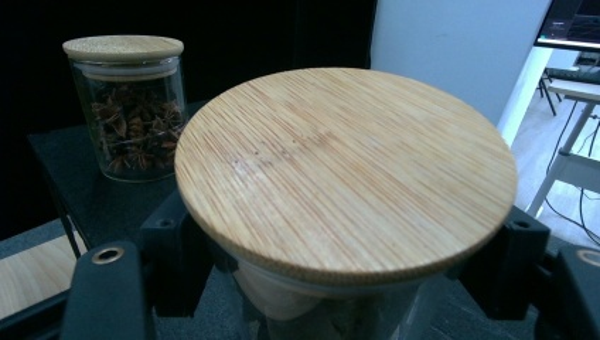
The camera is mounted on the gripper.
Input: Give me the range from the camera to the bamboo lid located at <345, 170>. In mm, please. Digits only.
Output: 68
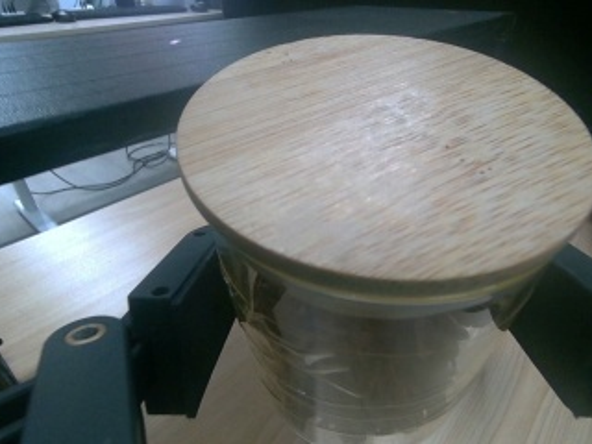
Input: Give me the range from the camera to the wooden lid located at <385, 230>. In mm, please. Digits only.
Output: 52
